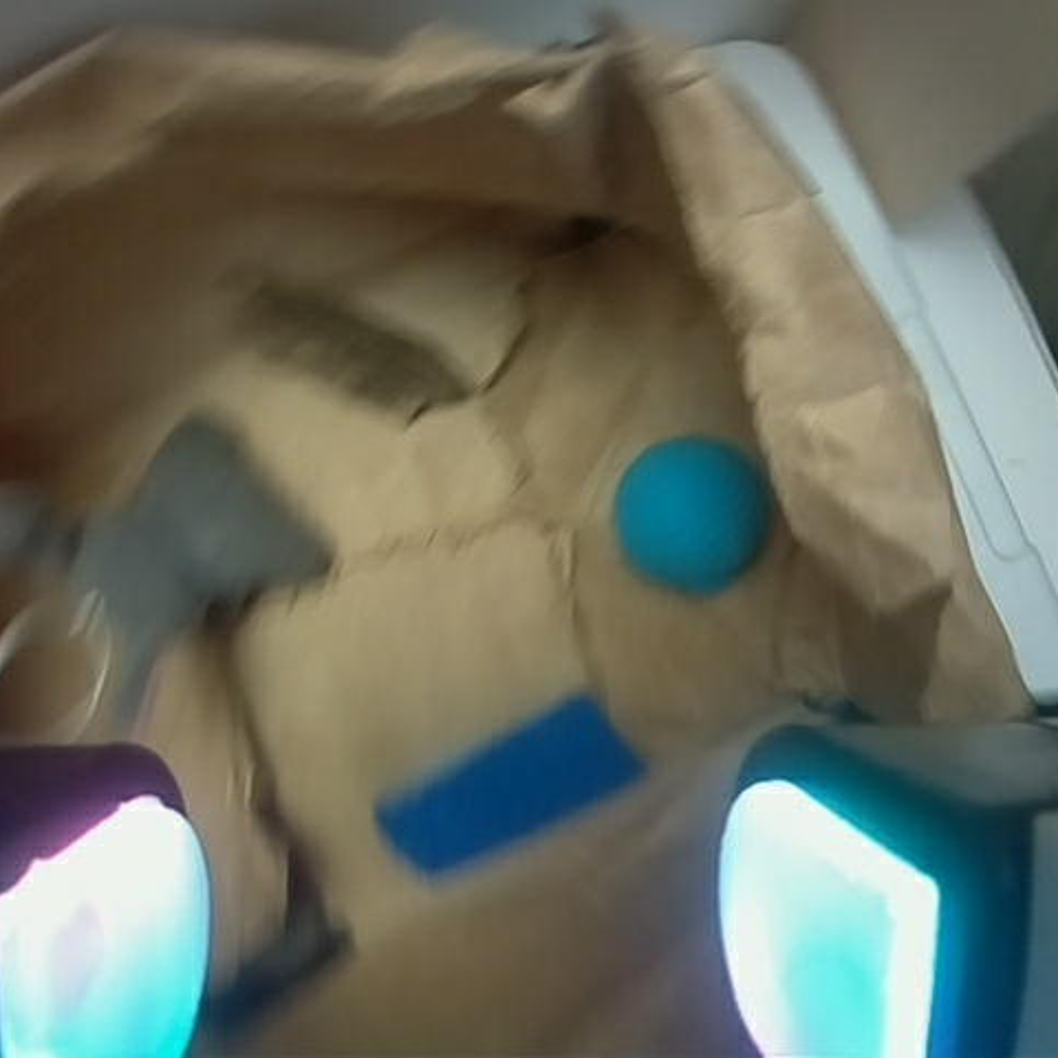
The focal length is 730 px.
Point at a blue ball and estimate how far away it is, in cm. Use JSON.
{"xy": [693, 514], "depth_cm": 19.4}
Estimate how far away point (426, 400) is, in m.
0.22
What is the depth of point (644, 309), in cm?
21.6
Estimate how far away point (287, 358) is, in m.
0.22
